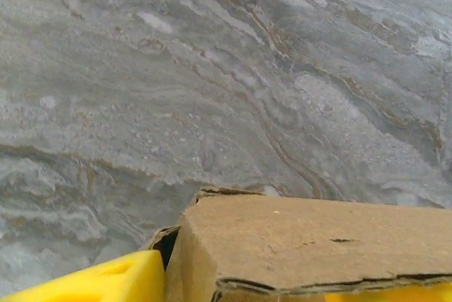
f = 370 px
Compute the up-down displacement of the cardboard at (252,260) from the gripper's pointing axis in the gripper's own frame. Up by 19 mm
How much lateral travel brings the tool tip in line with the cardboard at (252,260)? Right by 2 mm
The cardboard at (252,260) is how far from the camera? 71 mm
